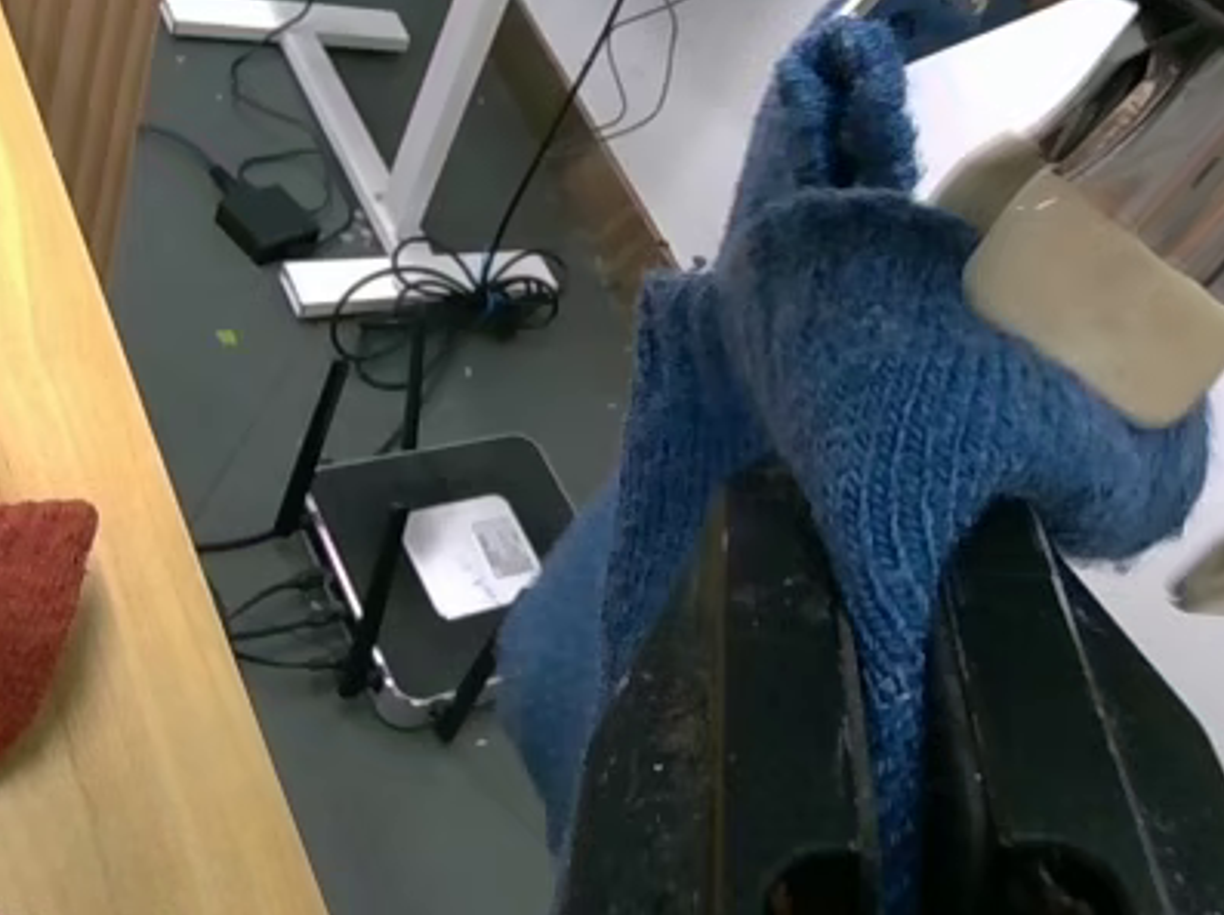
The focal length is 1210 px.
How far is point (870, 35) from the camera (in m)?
0.106
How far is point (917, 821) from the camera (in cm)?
6.7
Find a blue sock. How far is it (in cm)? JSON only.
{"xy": [821, 389], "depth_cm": 8.0}
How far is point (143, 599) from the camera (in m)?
0.254
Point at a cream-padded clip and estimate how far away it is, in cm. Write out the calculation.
Position in the image: (1114, 275)
Edges: (991, 222), (1210, 386)
Size in the image = √((1210 - 991)² + (386 - 222)²) = 274 px
Physical size ≈ 2.0 cm
Distance = focal length · physical size / size in the image = 1210 · 2.0 / 274 = 8.8 cm
